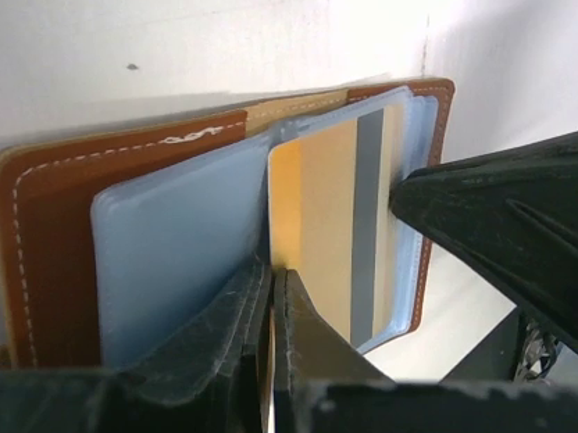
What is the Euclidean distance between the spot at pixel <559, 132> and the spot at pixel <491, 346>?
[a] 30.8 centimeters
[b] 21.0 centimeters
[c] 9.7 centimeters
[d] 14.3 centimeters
d
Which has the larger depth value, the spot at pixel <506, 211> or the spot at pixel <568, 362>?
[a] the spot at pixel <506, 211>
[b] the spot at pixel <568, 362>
b
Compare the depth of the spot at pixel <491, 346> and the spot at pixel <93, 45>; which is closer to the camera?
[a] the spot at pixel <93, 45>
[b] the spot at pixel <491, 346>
a
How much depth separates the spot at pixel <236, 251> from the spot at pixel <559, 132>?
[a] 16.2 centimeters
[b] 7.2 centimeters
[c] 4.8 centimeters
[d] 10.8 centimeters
a
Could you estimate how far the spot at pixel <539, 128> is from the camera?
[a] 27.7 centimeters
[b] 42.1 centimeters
a
